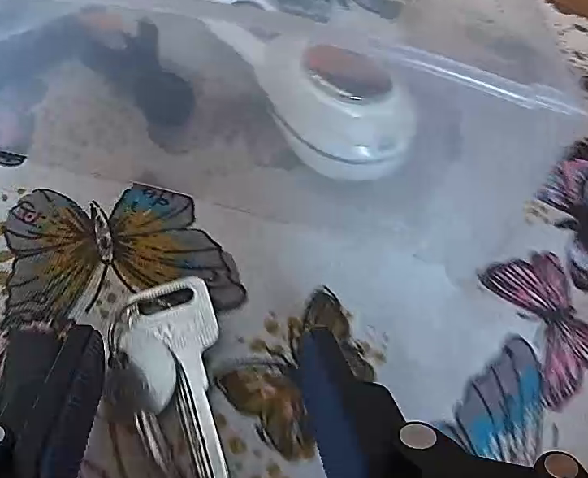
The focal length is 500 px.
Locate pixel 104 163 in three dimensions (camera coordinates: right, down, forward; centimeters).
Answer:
(-6.2, -2.5, 15.6)

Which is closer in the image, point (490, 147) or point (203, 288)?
point (490, 147)

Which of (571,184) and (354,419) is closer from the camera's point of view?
(354,419)

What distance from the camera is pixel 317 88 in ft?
0.369

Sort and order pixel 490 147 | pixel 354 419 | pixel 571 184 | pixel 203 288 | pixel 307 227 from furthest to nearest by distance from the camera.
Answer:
pixel 571 184 > pixel 307 227 > pixel 203 288 > pixel 490 147 > pixel 354 419

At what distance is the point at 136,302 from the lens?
5.23 inches

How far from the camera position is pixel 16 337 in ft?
0.393

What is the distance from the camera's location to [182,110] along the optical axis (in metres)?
0.127

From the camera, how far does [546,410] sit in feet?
0.441

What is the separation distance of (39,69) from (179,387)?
96mm

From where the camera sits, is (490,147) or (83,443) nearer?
(83,443)

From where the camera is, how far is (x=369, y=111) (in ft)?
0.379

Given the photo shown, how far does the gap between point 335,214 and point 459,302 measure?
0.160 ft

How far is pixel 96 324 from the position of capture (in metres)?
0.128

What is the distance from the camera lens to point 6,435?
67 mm

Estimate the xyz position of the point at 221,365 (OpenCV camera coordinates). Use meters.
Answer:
(-0.019, 0.033, 0.128)

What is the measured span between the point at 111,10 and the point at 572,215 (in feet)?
0.599

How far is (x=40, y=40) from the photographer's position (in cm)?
11.2

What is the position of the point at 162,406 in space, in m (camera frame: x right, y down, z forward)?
(-0.032, 0.043, 0.118)

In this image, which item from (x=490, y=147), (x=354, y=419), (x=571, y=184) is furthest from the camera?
(x=571, y=184)

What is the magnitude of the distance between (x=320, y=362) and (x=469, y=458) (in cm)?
4.0

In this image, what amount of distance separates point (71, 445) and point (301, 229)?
3.89 inches

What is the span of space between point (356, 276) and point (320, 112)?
0.179 ft
